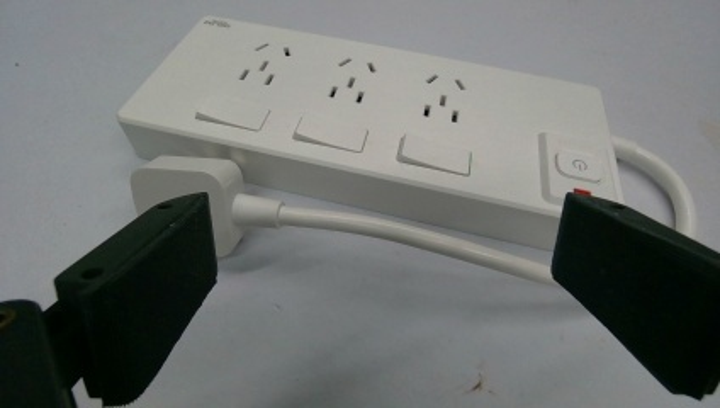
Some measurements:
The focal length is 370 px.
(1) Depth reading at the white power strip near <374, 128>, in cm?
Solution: 16.0 cm
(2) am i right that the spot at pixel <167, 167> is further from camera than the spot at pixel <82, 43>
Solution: No
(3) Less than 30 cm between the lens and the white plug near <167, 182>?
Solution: Yes
